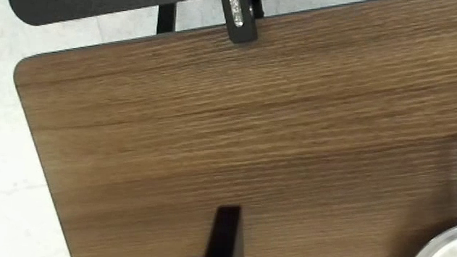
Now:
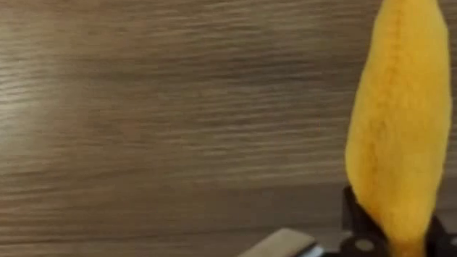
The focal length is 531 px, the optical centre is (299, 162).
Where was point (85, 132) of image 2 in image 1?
out of view
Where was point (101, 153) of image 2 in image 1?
out of view
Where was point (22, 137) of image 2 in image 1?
out of view
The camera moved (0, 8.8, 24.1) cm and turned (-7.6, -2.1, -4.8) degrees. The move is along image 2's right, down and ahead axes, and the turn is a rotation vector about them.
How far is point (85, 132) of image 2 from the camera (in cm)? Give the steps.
Match in image 1: out of view, so can't triangulate
Estimated depth ≈ 23.7 cm
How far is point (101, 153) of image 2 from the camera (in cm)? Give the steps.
Match in image 1: out of view, so can't triangulate
Estimated depth ≈ 24.2 cm
